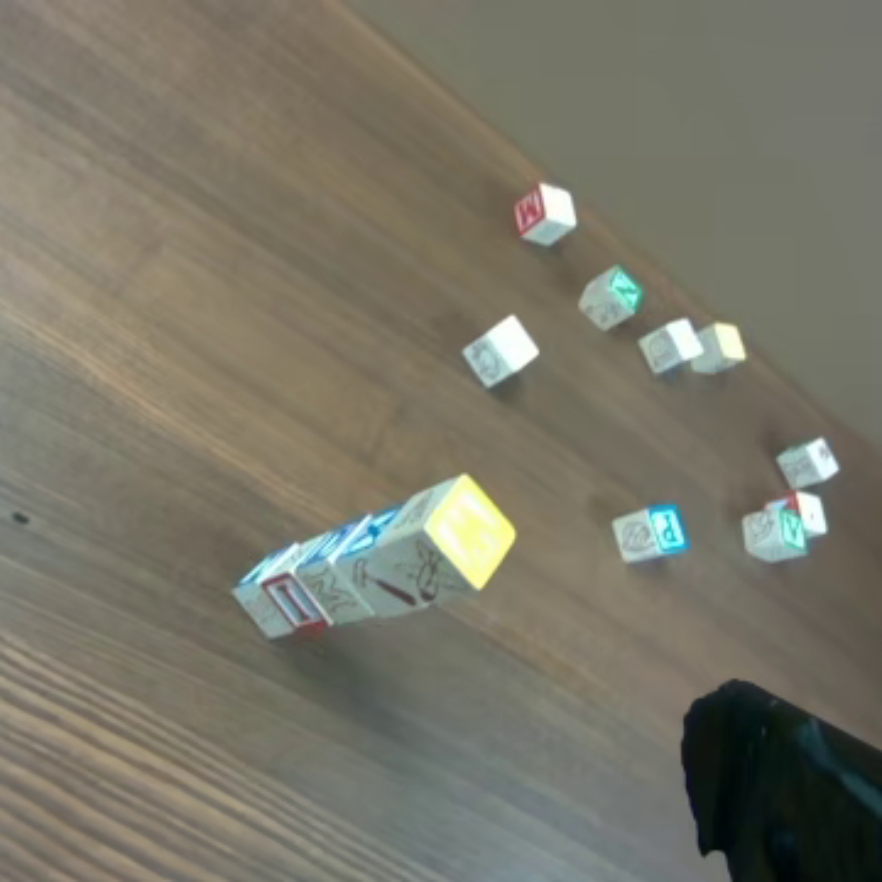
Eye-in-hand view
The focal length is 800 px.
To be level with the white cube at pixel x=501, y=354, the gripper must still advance 0.396 metres.
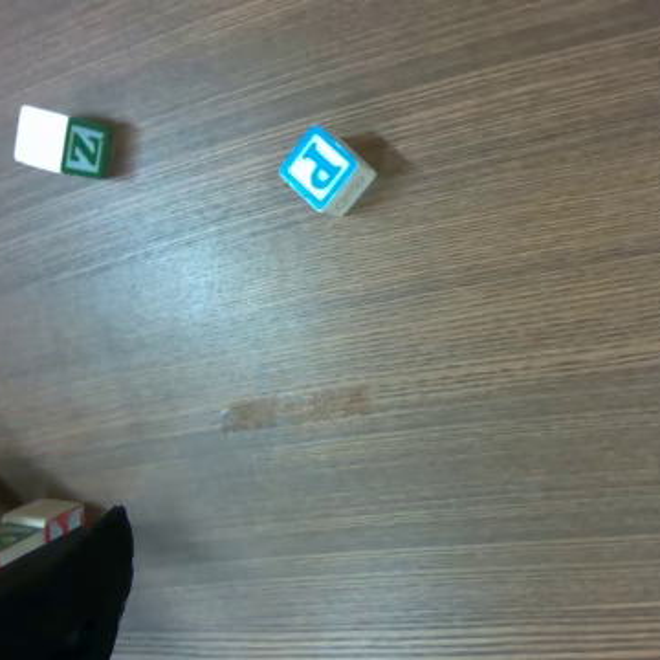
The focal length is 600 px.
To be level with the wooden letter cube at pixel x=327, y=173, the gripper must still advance 0.208 metres.
